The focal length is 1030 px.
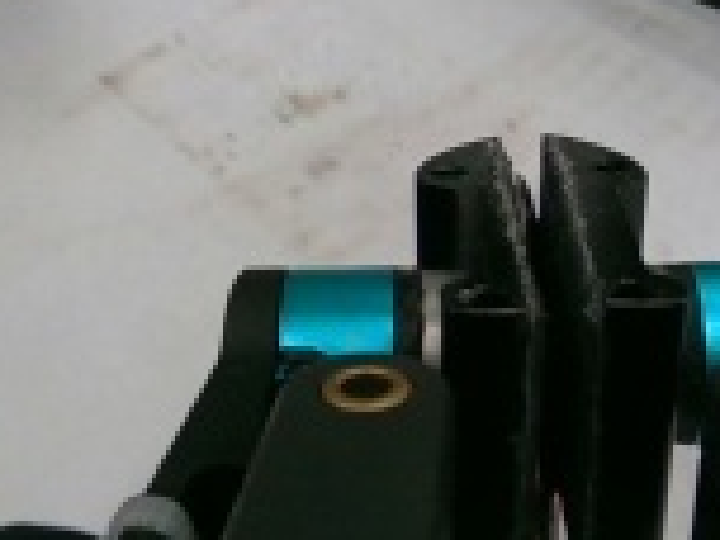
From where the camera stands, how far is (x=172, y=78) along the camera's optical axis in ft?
1.064

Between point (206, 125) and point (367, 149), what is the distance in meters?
0.055

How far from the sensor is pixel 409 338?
0.090m

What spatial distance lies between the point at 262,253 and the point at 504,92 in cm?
7.9

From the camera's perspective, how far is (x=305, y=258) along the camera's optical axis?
25.1 cm

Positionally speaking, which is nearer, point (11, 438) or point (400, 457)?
point (400, 457)

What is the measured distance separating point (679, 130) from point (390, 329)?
18.0 cm

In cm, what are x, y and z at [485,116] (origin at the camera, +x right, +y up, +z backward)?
(3.4, 4.1, -27.1)

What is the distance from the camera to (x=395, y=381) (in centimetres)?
7.7

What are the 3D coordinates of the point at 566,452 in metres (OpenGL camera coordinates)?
(0.018, -0.016, -0.087)

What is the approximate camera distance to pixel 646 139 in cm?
24.9

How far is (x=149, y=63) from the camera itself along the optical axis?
33.4cm

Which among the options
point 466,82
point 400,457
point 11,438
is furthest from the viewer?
point 466,82

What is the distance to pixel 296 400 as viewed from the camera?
7.6 centimetres

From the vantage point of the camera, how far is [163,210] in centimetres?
27.8

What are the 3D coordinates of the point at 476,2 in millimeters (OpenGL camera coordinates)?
(36, 81, -311)

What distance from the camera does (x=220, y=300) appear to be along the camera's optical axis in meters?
0.248

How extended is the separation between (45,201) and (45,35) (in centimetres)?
9.5

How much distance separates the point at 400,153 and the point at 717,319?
189 millimetres

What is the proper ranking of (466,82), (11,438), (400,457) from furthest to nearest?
(466,82)
(11,438)
(400,457)

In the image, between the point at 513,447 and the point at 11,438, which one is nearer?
the point at 513,447

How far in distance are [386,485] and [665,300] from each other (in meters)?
0.030
